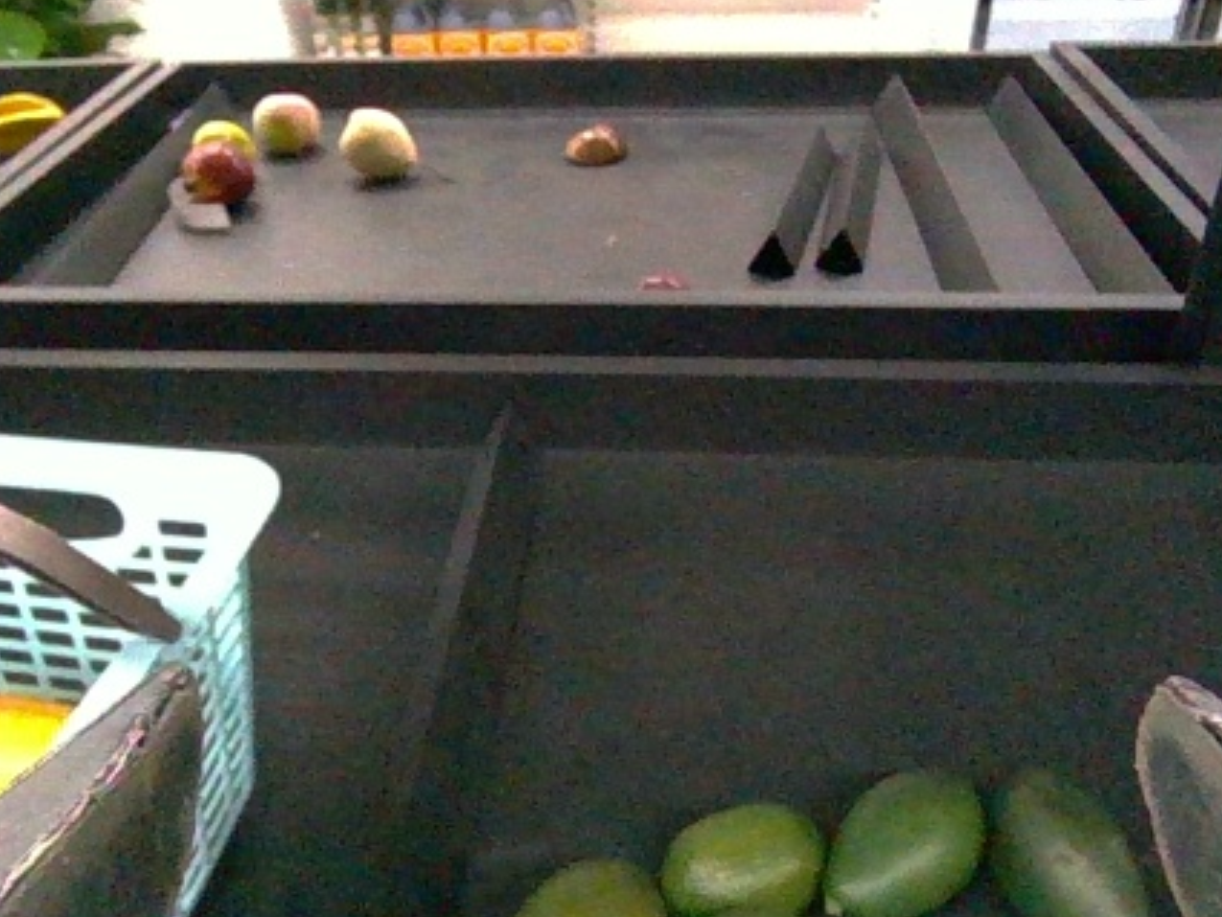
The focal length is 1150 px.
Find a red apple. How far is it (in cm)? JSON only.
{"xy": [219, 176], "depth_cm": 128.4}
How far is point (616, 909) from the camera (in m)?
0.493
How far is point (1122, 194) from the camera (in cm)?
111.8
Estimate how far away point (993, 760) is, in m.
0.607
